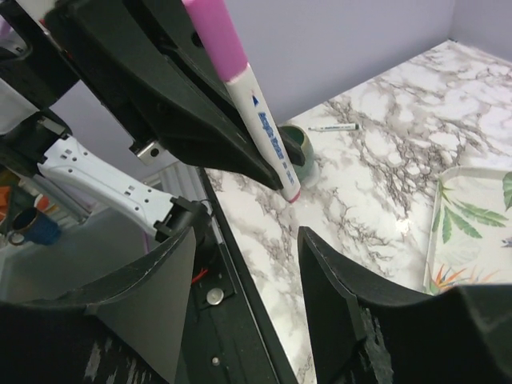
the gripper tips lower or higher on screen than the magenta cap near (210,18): Lower.
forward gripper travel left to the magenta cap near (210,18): 2.5cm.
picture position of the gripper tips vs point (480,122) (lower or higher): Lower.
